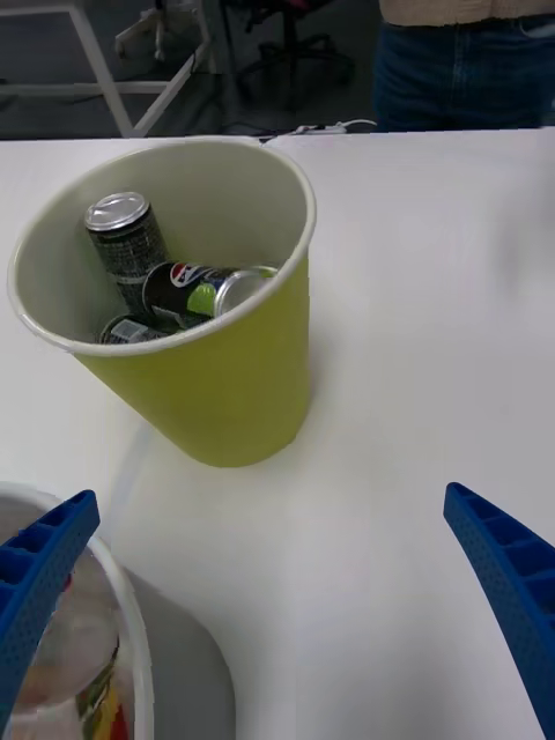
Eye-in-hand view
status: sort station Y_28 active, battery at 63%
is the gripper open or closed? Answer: Open
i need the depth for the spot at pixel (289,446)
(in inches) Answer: 17.5 inches
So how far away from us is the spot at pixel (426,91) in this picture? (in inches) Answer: 32.1 inches
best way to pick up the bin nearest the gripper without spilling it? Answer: Grip the rim gently, keep it upright
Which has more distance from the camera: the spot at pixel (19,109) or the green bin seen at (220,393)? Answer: the spot at pixel (19,109)
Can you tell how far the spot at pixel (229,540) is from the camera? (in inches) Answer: 15.9 inches
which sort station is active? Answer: Sort station Y_28 is active.
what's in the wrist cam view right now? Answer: A yellow-green bin holding drink cans and a whitish bin with clear plastic items sit on a white table between blue gripper fingers, with a person standing behind.
